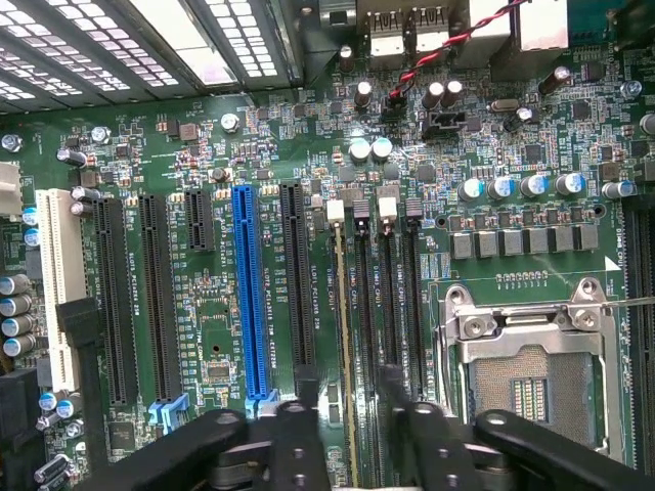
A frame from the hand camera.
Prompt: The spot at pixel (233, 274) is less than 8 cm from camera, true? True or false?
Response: False

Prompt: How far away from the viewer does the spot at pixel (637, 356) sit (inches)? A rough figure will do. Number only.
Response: 7

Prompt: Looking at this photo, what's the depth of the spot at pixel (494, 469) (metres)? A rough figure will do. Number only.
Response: 0.09

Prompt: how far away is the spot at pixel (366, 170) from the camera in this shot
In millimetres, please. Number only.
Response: 175

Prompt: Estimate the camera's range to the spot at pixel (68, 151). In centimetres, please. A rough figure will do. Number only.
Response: 17

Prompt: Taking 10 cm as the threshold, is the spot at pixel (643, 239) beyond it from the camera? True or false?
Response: True

